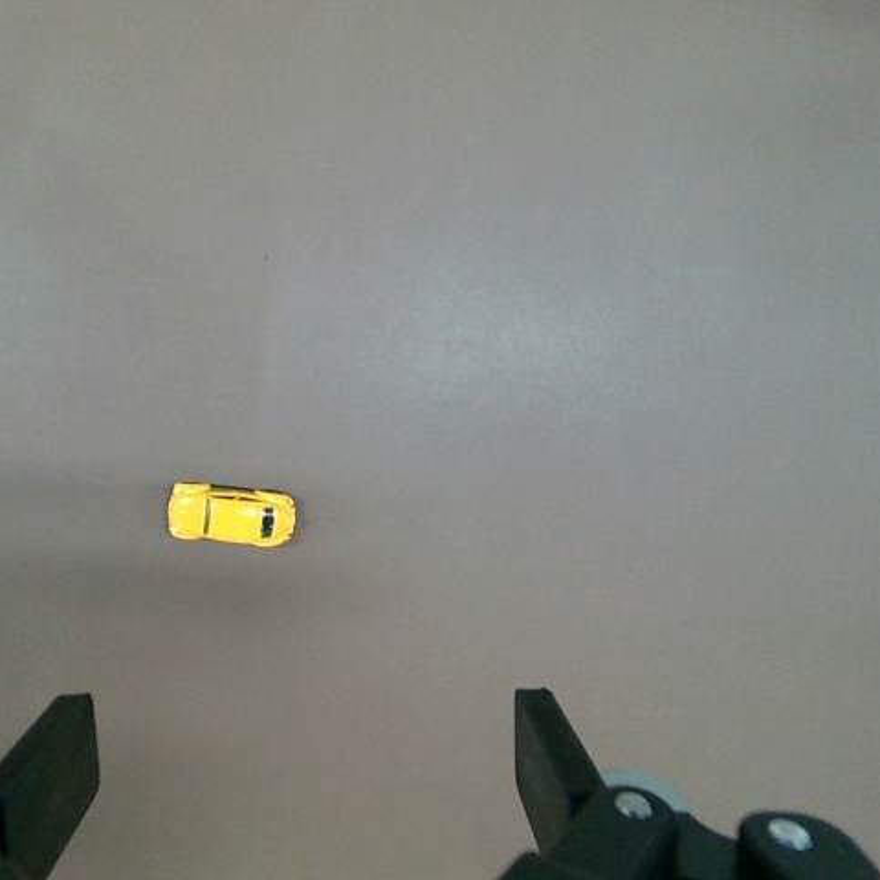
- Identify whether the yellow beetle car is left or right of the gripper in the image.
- left
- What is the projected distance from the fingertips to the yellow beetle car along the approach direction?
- 15.8 in
